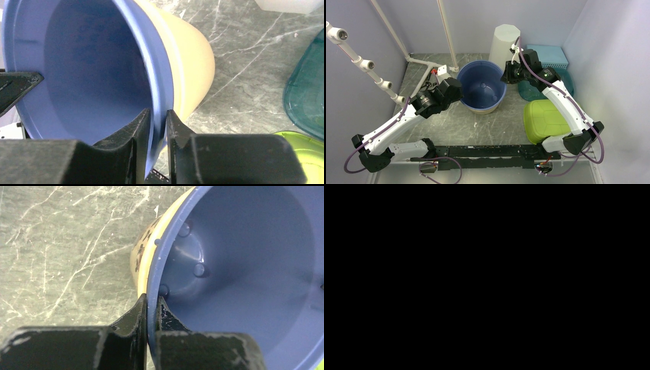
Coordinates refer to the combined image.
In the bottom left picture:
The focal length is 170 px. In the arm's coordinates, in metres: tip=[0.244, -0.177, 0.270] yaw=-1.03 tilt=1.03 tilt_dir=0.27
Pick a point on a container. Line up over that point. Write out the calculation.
Container: at (248, 262)
Going straight down, the gripper lands at: (113, 294)
Error right in the image: about 0.157 m
Error up in the image: about 0.050 m
Image right, in the arm's axes = (cos(yaw), sin(yaw)) = (cos(-1.03), sin(-1.03)) = (0.515, -0.857)
Image up, in the arm's axes = (-sin(yaw), cos(yaw)) = (0.857, 0.515)
Move = error right * image right + error up * image up = 0.157 * (0.515, -0.857) + 0.050 * (0.857, 0.515) = (0.124, -0.109) m
Goal = tip + move = (0.244, -0.177) + (0.124, -0.109) = (0.368, -0.286) m
Distance to move = sqrt(0.124^2 + (-0.109)^2) = 0.165 m
Lined up before moving (within 0.02 m)? 0.165 >= 0.02, so no
